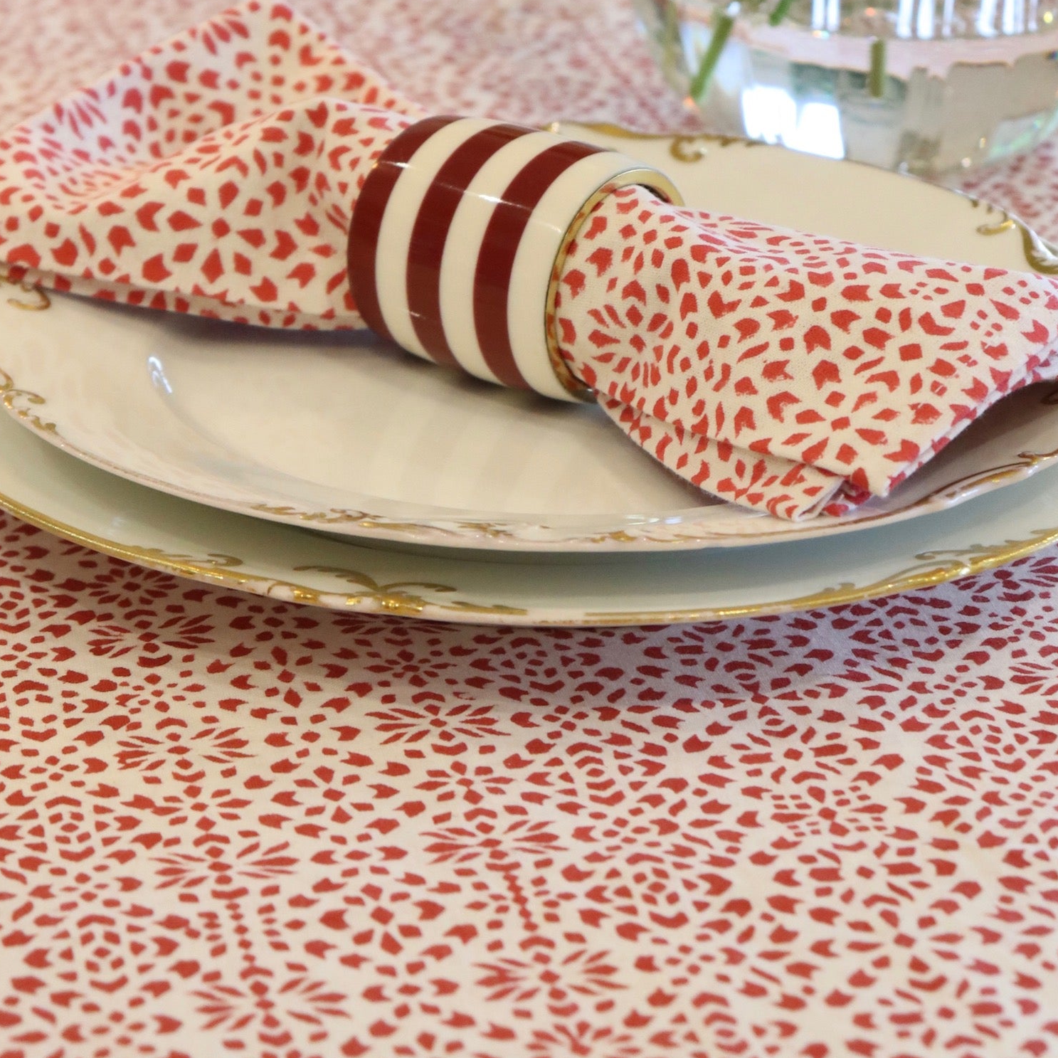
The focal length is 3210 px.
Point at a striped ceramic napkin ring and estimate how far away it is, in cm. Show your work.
Position in the image: (479, 242)
Edges: (407, 345), (554, 134)
Size in the image = √((554 - 407)² + (345 - 134)²) = 257 px
Real size ≈ 5.4 cm
Distance from the camera = focal length · real size / size in the image = 3210 · 5.4 / 257 = 67.4 cm
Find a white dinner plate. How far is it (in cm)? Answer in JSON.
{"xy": [464, 427], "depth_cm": 68.0}
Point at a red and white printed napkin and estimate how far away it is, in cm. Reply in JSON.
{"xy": [634, 275], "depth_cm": 66.0}
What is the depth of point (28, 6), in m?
0.939
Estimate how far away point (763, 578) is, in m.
0.623
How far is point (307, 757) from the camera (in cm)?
61.0
